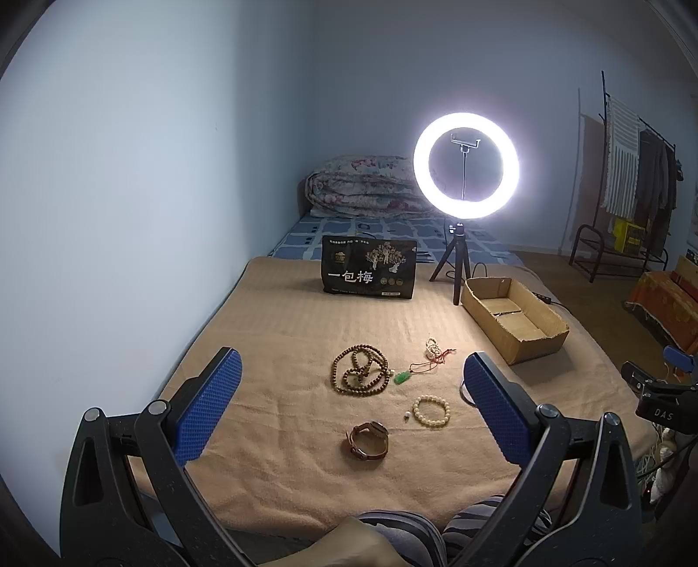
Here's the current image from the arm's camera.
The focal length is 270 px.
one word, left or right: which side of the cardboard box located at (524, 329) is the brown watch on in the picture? Left.
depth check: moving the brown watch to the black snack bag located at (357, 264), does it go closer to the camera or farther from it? Farther.
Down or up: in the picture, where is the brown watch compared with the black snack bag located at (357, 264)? Down.
